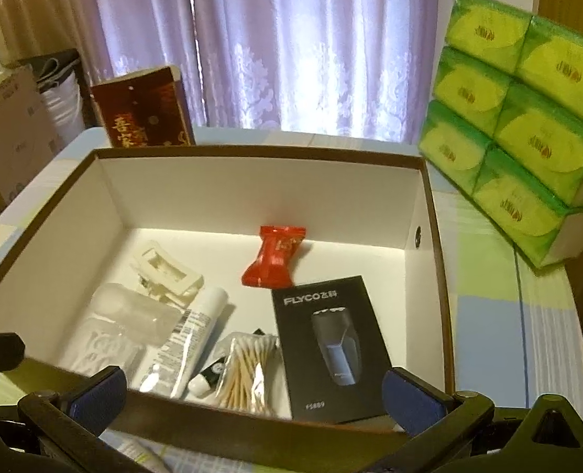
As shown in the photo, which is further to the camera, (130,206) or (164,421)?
(130,206)

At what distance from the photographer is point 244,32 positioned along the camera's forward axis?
1299 millimetres

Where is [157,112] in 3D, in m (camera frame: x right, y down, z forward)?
(-0.161, -0.157, 0.448)

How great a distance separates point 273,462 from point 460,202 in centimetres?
39.4

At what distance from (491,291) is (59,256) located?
1.469ft

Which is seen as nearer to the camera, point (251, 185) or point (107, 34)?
point (251, 185)

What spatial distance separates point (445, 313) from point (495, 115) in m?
0.304

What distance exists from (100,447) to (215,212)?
375mm

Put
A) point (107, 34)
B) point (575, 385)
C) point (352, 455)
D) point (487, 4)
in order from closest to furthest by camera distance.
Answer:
point (352, 455) < point (575, 385) < point (487, 4) < point (107, 34)

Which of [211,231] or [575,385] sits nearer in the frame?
[575,385]

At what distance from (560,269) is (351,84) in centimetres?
112.4

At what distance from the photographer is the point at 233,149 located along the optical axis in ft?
1.203

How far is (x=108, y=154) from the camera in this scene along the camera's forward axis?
1.279 feet

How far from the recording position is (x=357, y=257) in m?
0.414

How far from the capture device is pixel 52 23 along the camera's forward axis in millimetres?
1344

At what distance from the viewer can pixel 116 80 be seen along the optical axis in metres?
0.415

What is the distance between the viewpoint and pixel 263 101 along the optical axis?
147.2cm

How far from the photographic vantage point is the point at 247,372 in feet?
0.946

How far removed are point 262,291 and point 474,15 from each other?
0.428m

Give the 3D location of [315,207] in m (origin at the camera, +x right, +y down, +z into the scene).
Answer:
(0.025, -0.029, 0.399)

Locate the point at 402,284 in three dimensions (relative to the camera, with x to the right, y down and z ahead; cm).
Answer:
(11.4, 4.7, 38.6)

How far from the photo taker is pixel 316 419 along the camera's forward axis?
0.245 meters

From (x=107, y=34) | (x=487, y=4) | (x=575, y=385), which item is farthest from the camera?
(x=107, y=34)
